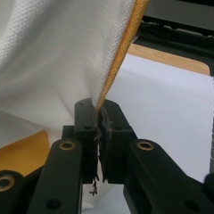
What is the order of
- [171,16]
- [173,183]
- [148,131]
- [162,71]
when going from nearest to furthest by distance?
1. [173,183]
2. [148,131]
3. [162,71]
4. [171,16]

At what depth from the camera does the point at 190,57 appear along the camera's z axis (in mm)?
1670

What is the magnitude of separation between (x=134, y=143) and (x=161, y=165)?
0.047 ft

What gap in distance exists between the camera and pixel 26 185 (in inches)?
2.24

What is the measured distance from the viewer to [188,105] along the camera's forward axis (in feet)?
1.03

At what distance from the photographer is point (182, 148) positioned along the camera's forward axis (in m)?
0.26

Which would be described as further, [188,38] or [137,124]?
[188,38]

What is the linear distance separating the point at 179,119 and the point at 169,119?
1.3 cm

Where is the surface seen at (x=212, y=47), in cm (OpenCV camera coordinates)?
(88.3, -50.5, 180.9)

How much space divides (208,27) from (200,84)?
1.47m

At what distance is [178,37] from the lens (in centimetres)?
190.4

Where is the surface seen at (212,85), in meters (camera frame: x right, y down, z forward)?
(0.175, -0.037, 0.359)

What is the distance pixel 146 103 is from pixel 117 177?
23.5 cm

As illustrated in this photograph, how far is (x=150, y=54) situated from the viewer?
452 mm

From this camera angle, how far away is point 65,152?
68 mm

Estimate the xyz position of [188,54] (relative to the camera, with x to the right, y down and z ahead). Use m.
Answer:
(0.650, -0.425, 1.699)

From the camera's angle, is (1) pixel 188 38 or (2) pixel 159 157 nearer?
(2) pixel 159 157

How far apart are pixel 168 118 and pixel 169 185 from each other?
24.5 cm

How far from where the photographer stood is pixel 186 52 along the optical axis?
171.1 cm

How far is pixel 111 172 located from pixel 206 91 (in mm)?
310

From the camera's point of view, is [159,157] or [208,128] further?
[208,128]

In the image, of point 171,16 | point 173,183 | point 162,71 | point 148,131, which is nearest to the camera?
point 173,183

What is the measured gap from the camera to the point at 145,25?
2.02m
